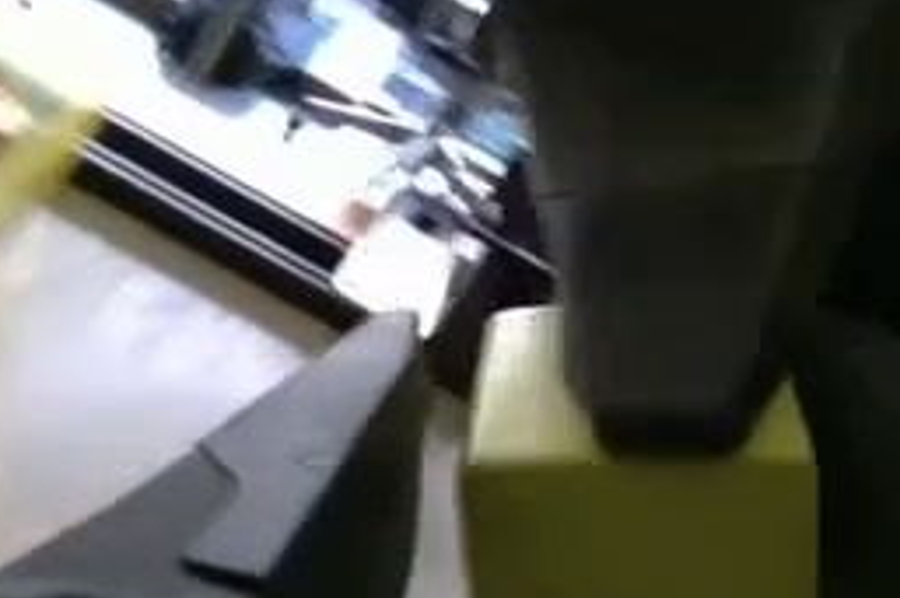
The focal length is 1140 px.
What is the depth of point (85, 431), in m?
0.444
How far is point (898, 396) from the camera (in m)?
0.081
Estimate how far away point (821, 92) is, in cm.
12.2
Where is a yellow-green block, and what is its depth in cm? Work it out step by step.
Position in the image: (639, 557)
Edge pixels: (464, 529), (817, 529)
Size in the image = 817 − 464 = 353 px
Physical size ≈ 2.7 cm
Distance from the camera = focal length × physical size / size in the image = 1140 × 2.7 / 353 = 8.7 cm
